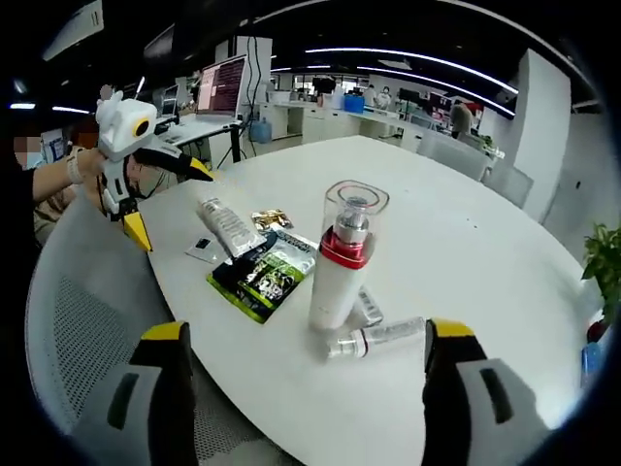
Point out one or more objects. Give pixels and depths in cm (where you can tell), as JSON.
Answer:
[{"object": "larger white tube", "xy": [225, 225], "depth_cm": 32.4}, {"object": "round white table", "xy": [456, 242], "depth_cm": 35.8}, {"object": "small clear tube", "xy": [374, 338]}, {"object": "potted plant", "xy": [605, 267]}, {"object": "small clear sachet", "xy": [203, 248]}, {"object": "black-green sachet", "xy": [265, 275], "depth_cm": 27.1}]

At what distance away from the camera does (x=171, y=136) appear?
49.1 cm

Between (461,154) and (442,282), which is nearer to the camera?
(442,282)

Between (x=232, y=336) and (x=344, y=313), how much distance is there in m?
0.130

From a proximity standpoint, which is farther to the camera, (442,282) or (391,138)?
(391,138)

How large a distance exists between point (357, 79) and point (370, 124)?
3.065 metres

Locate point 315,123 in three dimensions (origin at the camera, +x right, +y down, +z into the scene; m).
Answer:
(0.105, -1.588, 2.688)

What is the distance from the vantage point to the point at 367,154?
0.761 meters

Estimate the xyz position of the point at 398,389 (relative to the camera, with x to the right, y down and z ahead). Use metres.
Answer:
(0.096, 0.169, 0.155)

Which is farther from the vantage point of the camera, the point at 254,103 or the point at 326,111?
the point at 254,103

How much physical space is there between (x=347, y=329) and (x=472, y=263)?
0.298 m

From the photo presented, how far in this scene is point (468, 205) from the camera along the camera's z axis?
50.8cm

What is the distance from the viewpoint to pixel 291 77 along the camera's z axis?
4545 mm

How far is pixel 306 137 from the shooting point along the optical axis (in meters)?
2.930

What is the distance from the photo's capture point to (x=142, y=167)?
21.6 centimetres

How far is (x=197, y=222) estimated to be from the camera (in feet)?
1.182

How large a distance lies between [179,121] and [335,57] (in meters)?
5.077

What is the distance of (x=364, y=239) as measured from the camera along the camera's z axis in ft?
0.443
